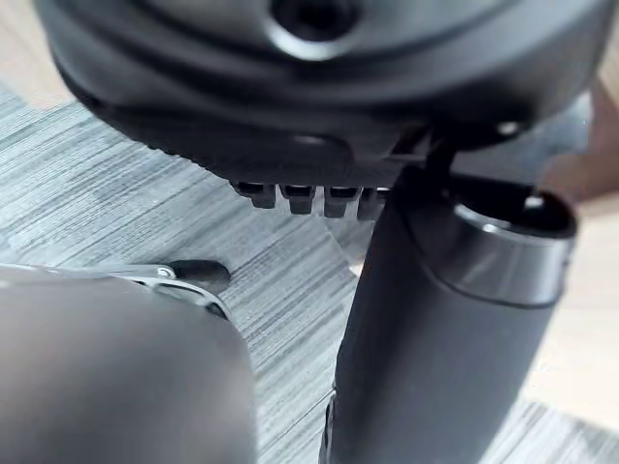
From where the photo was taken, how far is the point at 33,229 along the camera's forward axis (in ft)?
1.62

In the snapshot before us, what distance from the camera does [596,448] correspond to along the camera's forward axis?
30.66 inches

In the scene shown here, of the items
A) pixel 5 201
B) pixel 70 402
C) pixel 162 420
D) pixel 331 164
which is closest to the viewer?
pixel 331 164

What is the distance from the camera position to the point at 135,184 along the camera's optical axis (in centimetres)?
53.3

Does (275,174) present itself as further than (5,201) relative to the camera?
No

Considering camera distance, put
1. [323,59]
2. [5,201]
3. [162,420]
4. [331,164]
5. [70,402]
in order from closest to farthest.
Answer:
[323,59]
[331,164]
[70,402]
[162,420]
[5,201]

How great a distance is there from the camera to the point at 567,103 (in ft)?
0.13

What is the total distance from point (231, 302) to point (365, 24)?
1.884 ft

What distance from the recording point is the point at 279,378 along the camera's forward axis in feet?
1.90

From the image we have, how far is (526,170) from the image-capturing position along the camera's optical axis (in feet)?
0.14

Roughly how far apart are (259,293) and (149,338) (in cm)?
41.6

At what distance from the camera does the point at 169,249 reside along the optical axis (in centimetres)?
54.1

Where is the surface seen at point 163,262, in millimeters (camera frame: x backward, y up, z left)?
(-538, -29, 294)

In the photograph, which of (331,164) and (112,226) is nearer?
(331,164)

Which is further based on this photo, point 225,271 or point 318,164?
point 225,271

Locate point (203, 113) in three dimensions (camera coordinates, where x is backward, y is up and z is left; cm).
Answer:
(-4.7, 2.2, 1.9)

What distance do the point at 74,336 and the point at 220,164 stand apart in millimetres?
127

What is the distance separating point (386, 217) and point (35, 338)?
0.15 metres

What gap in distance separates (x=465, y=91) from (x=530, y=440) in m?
1.00

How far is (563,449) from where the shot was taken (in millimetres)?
748

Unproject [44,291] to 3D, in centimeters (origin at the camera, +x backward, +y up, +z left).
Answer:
(-15.4, -2.4, 14.9)

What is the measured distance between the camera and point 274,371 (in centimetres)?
57.6

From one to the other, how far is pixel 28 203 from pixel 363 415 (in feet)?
2.23
